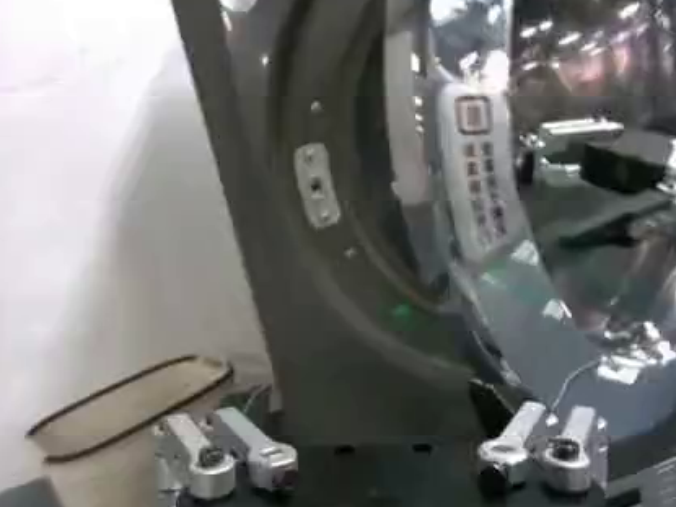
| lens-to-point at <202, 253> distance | 1.4 meters. |
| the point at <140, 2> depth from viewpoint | 1.3 meters. |
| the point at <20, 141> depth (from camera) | 1.3 meters. |
